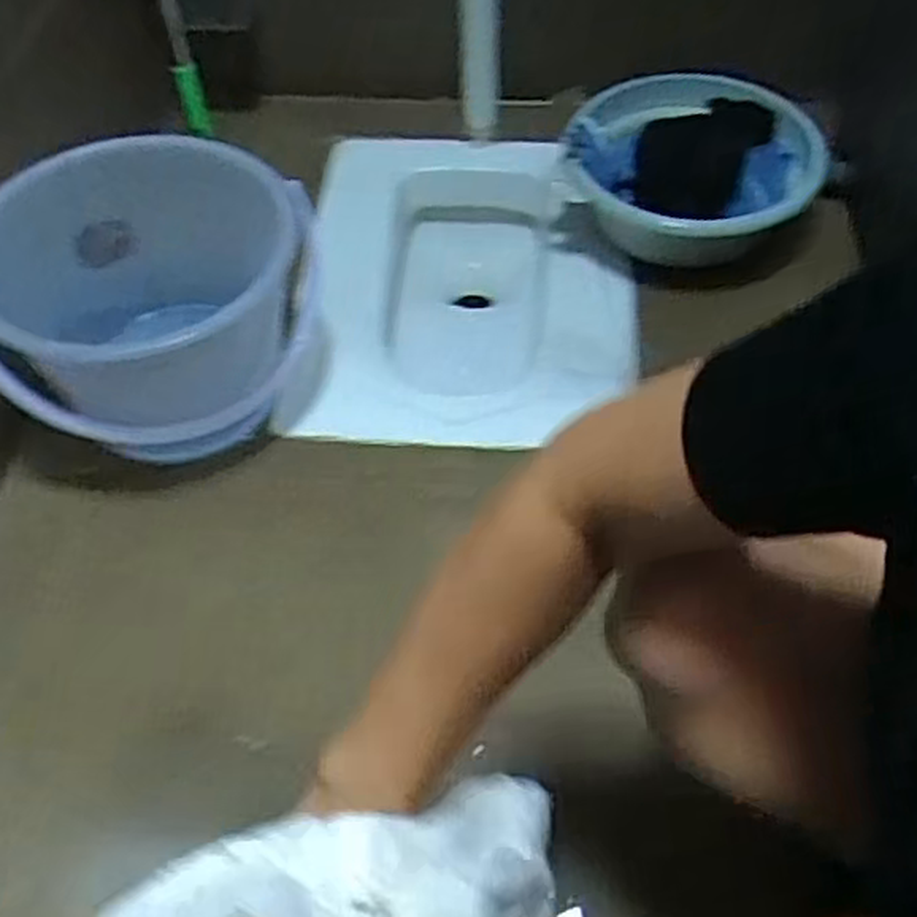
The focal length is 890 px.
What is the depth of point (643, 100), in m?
1.02
